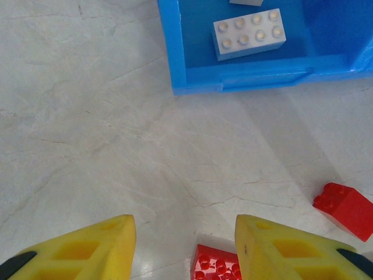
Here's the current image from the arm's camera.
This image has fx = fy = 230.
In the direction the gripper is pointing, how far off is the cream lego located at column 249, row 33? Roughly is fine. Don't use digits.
One hundred sixty-seven millimetres
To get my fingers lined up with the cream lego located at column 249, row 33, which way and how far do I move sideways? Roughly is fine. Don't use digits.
Right: sixty-two millimetres
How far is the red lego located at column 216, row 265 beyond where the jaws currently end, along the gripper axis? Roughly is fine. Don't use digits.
Seventy-three millimetres
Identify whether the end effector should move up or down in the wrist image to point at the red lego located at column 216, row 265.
Down
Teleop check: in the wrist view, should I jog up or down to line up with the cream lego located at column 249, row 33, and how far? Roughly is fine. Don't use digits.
Up: sixty-nine millimetres
